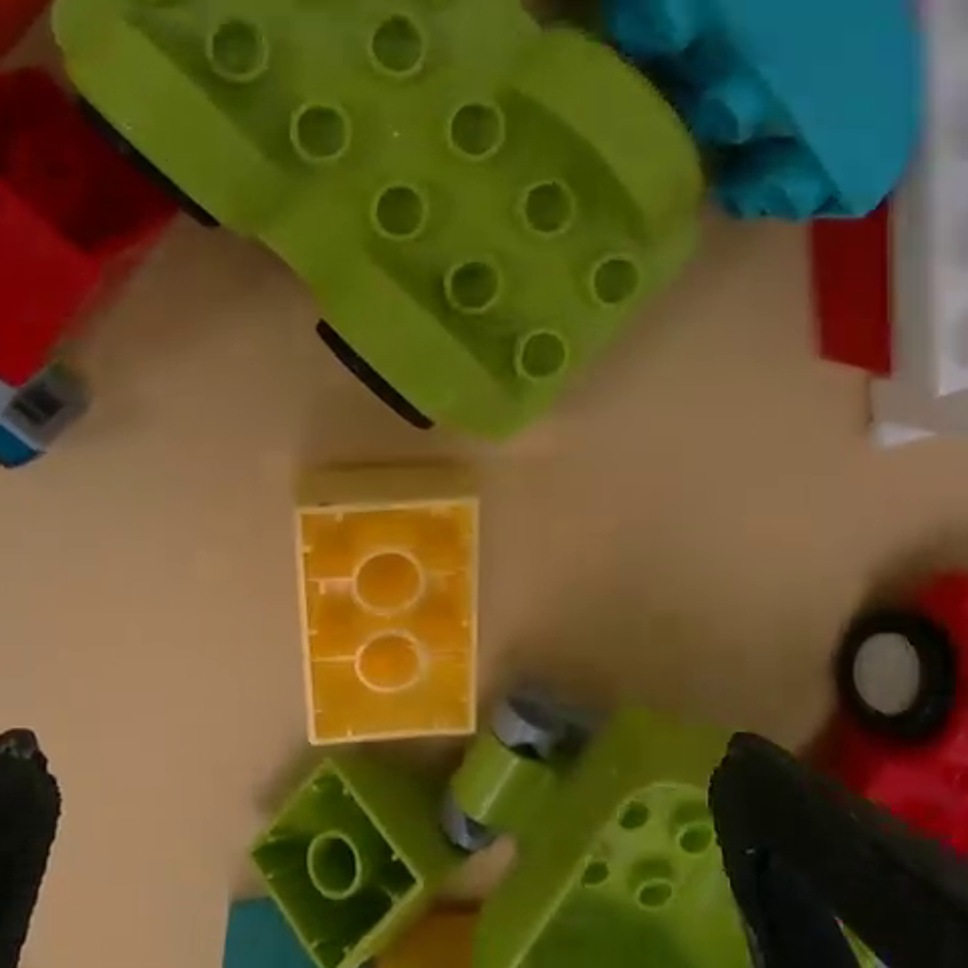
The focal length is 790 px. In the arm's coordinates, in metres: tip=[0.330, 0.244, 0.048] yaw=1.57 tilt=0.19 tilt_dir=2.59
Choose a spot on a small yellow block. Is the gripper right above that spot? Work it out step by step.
Small yellow block: pixel (392, 626)
Where the gripper would land: (351, 597)
Error right in the image ≈ 0.007 m
Error up in the image ≈ -0.007 m
Image right, in the arm's axes = (cos(yaw), sin(yaw)) = (cos(1.57), sin(1.57)) = (0.001, 1.000)
Image up, in the arm's axes = (-sin(yaw), cos(yaw)) = (-1.000, 0.001)
Move = error right × image right + error up × image up = 0.007 × (0.001, 1.000) + (-0.007) × (-1.000, 0.001) = (0.007, 0.007) m
Goal = tip + move = (0.330, 0.244) + (0.007, 0.007) = (0.337, 0.251) m
Length of the move = √(0.007² + 0.007²) = 0.010 m
Lined up (within 0.02 m)? 0.010 < 0.02, so yes
